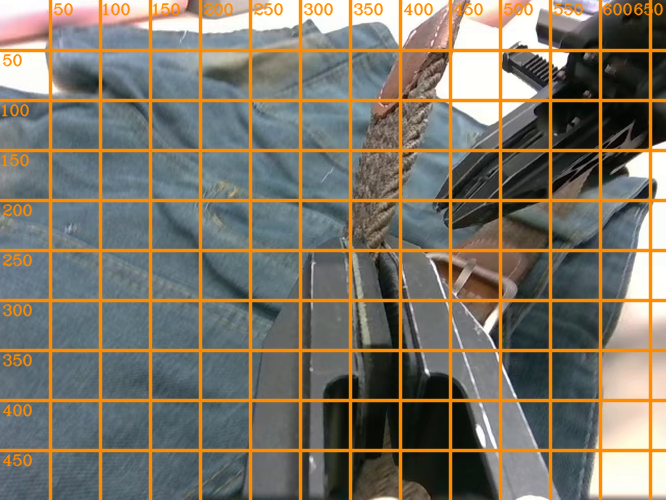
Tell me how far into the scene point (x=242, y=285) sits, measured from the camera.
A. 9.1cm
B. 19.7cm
B. 19.7cm
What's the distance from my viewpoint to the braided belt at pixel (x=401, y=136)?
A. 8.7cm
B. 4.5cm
A. 8.7cm
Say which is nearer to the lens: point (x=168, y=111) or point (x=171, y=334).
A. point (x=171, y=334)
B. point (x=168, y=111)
A. point (x=171, y=334)
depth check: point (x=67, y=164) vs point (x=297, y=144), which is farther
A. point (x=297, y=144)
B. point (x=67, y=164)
A. point (x=297, y=144)
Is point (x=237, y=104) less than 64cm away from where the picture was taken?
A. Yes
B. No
A. Yes
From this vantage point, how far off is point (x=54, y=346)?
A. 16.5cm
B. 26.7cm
A. 16.5cm
